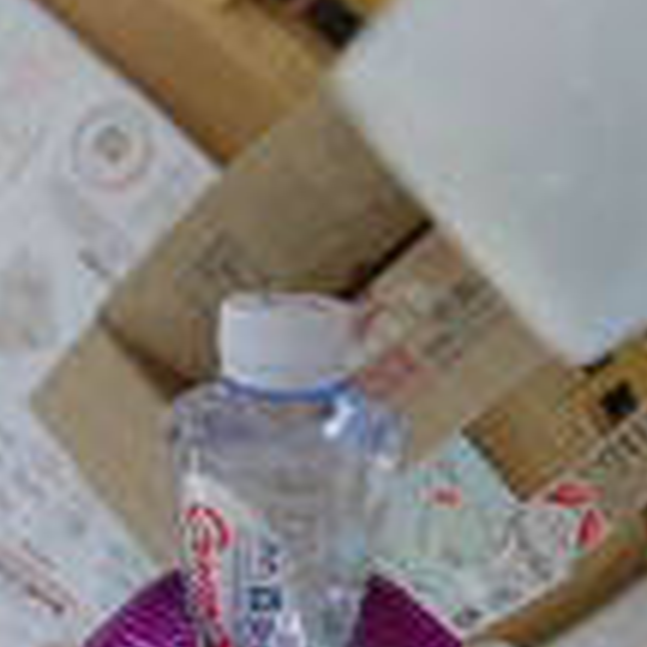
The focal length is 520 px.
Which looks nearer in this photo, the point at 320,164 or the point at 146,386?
the point at 320,164

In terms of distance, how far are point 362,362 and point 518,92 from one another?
0.243m

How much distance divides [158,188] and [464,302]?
12.35 inches

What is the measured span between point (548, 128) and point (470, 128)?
0.046 ft

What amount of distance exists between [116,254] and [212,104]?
177mm

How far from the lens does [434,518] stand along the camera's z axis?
1.986 feet

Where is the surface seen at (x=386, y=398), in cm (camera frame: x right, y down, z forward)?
(3.9, 4.5, 31.7)

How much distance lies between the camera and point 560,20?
0.233 ft

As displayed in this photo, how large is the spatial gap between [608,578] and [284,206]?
73.6 cm

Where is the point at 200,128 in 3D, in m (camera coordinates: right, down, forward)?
(-0.116, -0.193, 0.480)

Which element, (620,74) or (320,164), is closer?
(620,74)

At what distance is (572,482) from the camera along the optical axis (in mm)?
342

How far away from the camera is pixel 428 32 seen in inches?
3.22

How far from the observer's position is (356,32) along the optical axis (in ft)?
1.493

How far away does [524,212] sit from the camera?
89 millimetres

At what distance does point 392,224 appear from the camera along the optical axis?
0.343 meters

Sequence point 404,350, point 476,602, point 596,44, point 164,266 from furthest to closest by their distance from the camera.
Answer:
point 476,602, point 164,266, point 404,350, point 596,44

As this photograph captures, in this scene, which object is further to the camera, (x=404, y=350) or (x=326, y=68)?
(x=326, y=68)

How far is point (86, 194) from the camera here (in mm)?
471

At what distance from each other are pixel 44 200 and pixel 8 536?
1.665ft

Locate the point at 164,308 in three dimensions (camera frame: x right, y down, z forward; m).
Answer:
(-0.110, -0.011, 0.353)

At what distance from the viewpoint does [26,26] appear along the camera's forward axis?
41.5 cm

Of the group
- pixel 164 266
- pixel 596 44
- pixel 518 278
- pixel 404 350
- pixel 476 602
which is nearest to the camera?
pixel 596 44
